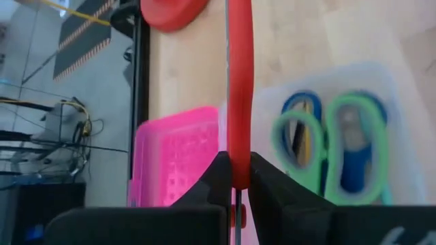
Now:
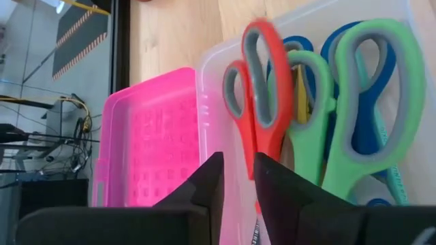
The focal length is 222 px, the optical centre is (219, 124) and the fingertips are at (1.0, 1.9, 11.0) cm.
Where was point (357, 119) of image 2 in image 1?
[343, 166]
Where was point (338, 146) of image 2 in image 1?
[330, 187]
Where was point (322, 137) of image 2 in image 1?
[318, 179]
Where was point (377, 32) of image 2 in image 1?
[355, 105]
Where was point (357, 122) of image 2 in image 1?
[345, 171]
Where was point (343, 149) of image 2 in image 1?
[334, 189]
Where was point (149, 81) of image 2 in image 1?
[175, 115]
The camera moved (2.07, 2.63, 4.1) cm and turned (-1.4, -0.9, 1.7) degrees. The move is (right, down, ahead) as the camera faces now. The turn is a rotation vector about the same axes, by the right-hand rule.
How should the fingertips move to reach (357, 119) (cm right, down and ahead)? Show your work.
Match in image 1: (343, 166)
Lens distortion: small
Without the rotation = (343, 166) rotated by (1.4, 0.9, -1.7) degrees = (348, 157)
Disparity in y = 157 - 119 = 38 px
Pixels from centre = 157 - 124 = 33 px
Depth = (focal length * move down - pixels from centre * move ahead) / disparity = (222 * 2.63 - 33 * 4.1) / 38 = (583.86 - 135.3) / 38 = 448.56 / 38 = 11.8 cm
Right of the camera = (x - centre x) * depth / focal length = (357 - 219) * 11.8 / 222 = 7.3 cm
Down from the camera = (y - centre y) * depth / focal length = (119 - 124) * 11.8 / 222 = -0.3 cm
Offset = (right, down, depth) - fingertips = (7.3, -0.3, 11.8) - (1.0, 1.9, 11.0) = (6.3, -2.2, 0.8) cm
If I closed now, would that point be between the fingertips? no
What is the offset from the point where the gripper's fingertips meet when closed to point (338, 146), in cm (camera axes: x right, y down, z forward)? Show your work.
Match in image 1: (330, 187)
Lens distortion: small
Without the rotation = (330, 187) rotated by (1.4, 0.9, -1.7) degrees = (335, 178)
Disparity in y = 178 - 146 = 32 px
Pixels from centre = 178 - 124 = 54 px
Depth = (focal length * move down - pixels from centre * move ahead) / disparity = (222 * 2.63 - 54 * 4.1) / 32 = (583.86 - 221.4) / 32 = 362.46 / 32 = 11.3 cm
Right of the camera = (x - centre x) * depth / focal length = (338 - 219) * 11.3 / 222 = 6.1 cm
Down from the camera = (y - centre y) * depth / focal length = (146 - 124) * 11.3 / 222 = 1.1 cm
Offset = (right, down, depth) - fingertips = (6.1, 1.1, 11.3) - (1.0, 1.9, 11.0) = (5.1, -0.8, 0.3) cm
If I closed now, would that point be between the fingertips? no
